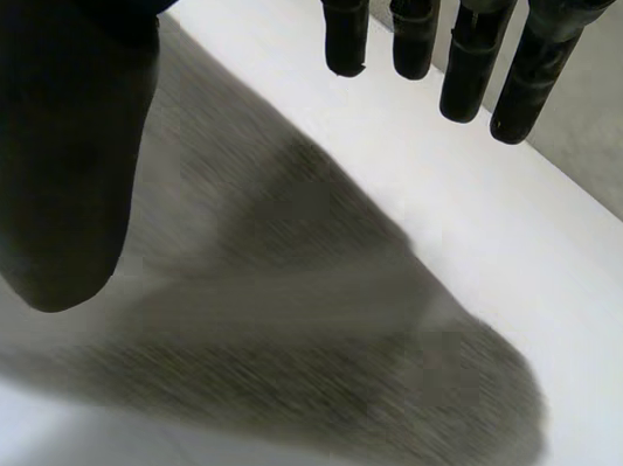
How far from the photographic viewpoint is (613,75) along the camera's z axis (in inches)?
19.26

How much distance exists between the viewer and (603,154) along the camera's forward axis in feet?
1.71

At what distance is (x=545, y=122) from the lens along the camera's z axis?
54.4 centimetres

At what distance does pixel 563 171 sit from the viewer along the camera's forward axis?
552 mm

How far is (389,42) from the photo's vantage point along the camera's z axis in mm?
557

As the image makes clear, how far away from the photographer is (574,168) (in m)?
0.55
